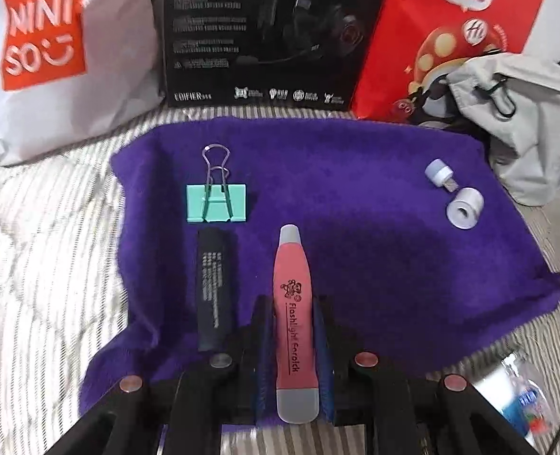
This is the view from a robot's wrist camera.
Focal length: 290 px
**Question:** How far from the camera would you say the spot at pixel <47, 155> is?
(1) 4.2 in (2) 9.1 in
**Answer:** 2

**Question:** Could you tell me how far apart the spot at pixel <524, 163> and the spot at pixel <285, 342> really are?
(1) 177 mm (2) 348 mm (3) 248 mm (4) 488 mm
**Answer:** 2

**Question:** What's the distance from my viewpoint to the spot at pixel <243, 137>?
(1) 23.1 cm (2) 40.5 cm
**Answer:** 1

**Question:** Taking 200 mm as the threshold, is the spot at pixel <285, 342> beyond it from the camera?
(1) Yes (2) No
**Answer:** 2

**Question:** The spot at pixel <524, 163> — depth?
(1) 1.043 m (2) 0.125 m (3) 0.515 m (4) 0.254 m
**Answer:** 4

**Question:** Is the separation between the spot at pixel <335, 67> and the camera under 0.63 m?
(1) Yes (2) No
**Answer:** 1

